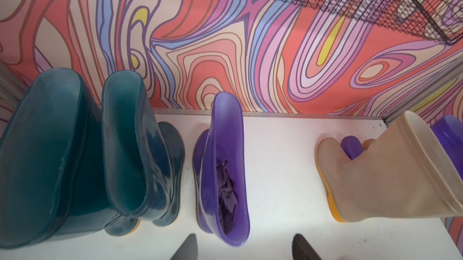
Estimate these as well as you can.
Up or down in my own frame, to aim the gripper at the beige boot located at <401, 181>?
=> down
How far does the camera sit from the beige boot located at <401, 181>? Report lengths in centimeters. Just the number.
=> 32.2
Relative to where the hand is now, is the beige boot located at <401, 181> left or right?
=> right
